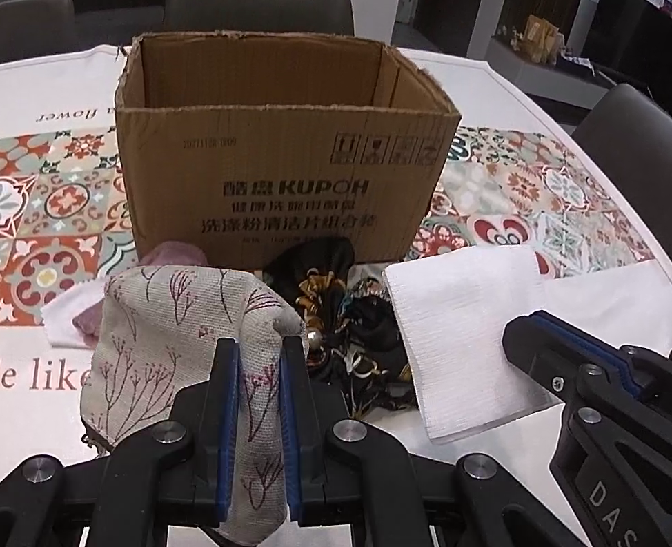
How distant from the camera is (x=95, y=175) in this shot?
393 mm

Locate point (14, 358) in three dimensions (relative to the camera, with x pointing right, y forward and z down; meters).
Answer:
(-0.240, 0.251, 0.071)

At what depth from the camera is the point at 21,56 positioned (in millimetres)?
570

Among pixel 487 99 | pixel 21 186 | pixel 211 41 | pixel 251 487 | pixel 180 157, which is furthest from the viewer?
pixel 487 99

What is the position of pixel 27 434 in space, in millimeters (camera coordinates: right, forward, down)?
(-206, 221, 118)

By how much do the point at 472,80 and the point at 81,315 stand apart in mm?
798

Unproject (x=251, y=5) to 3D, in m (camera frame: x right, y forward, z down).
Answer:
(-0.144, 0.690, -0.516)

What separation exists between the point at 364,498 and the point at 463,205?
0.448 meters

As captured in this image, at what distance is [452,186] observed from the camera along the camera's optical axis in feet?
1.624

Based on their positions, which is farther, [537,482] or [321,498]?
[537,482]

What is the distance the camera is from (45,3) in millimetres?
538

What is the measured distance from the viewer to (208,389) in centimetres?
9.3

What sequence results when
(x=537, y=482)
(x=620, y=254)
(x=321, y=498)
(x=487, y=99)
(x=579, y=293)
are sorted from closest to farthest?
(x=321, y=498), (x=537, y=482), (x=579, y=293), (x=620, y=254), (x=487, y=99)

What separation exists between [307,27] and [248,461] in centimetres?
82.3

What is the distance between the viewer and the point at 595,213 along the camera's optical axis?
0.538 metres

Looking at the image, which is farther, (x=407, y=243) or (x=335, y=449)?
(x=407, y=243)

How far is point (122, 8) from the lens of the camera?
8.579ft

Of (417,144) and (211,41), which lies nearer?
(417,144)

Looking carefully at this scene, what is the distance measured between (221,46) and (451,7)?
3300 mm

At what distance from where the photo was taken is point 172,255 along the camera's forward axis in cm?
28.5

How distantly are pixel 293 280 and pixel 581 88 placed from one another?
9.709ft

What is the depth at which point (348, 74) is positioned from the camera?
1.260 ft

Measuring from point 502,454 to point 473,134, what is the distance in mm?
470
